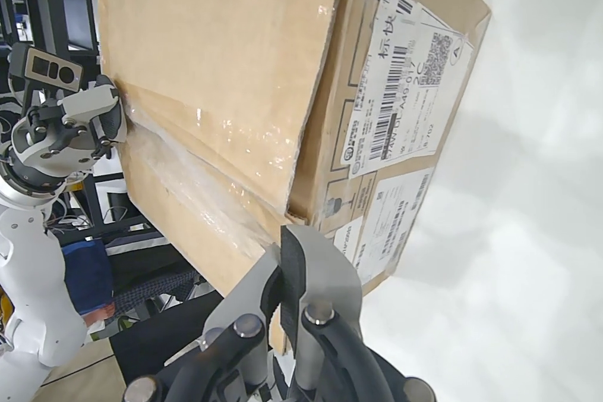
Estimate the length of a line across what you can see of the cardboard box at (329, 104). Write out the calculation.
Actual size ≈ 28.0 cm
Edges: (127, 107), (458, 103)
Size in pixels = √((458 − 127)² + (107 − 103)²) = 331 px
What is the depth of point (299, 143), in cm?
12.3
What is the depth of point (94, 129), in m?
0.274
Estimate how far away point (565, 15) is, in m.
0.158
